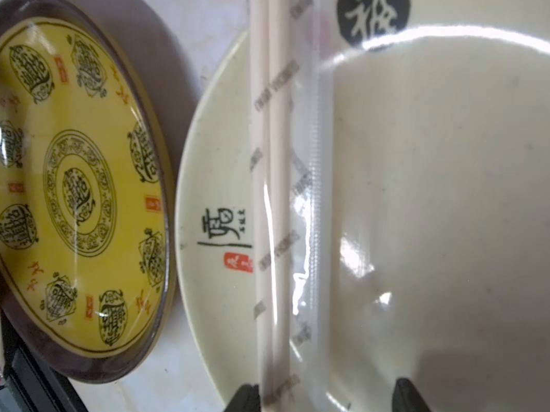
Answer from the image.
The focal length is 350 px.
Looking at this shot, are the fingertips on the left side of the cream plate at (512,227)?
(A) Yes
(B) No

A

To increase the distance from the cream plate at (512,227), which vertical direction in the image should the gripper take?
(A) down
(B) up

A

